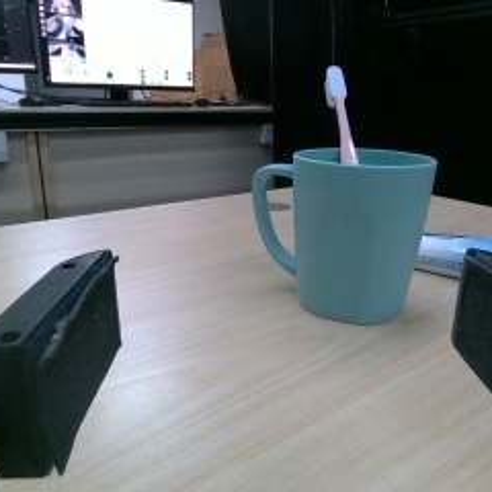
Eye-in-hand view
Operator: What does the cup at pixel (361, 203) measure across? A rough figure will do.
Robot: Looks like 11 centimeters.
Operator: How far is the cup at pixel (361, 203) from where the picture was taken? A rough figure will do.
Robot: Approximately 25 centimeters.
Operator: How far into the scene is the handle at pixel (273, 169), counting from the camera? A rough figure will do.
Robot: 30 centimeters, roughly.
